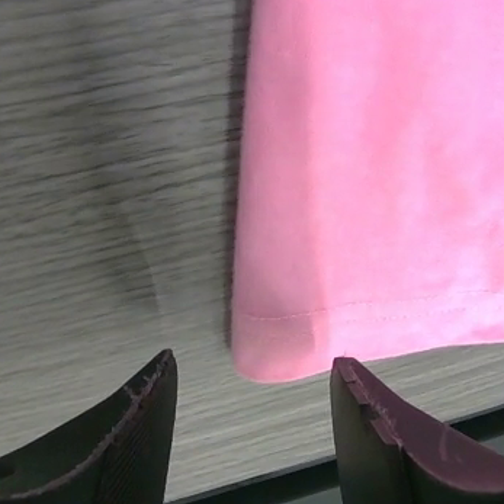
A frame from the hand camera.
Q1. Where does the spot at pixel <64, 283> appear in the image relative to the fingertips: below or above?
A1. above

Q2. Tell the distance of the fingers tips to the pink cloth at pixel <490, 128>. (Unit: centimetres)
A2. approx 8.7 centimetres

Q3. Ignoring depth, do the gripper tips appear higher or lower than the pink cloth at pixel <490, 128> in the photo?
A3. lower

